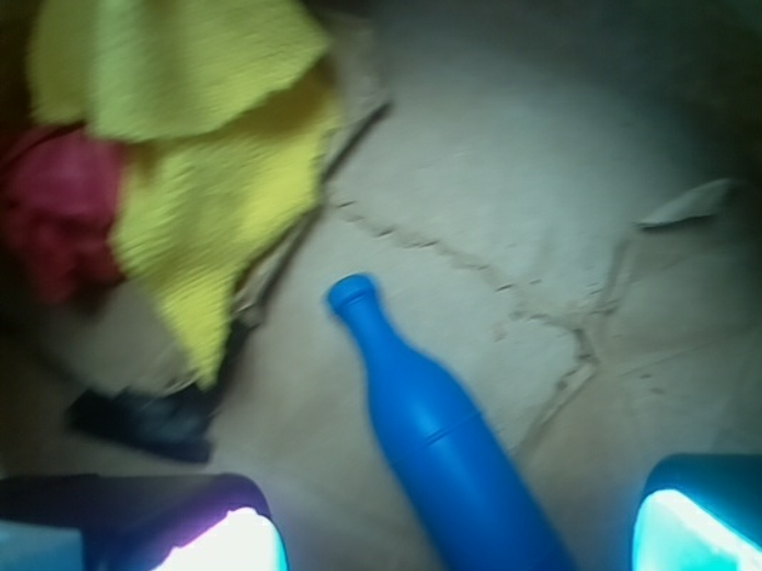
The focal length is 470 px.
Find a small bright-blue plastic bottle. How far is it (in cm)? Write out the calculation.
Position in the image: (450, 481)
Edges: (397, 477), (487, 423)
Size in pixels = √((487 − 397)² + (477 − 423)²) = 105 px
True size ≈ 3.0 cm
Depth = focal length × true size ÷ size in pixels = 470 × 3.0 ÷ 105 = 13.4 cm
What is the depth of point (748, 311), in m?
0.143
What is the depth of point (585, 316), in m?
0.150
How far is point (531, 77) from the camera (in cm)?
14.6
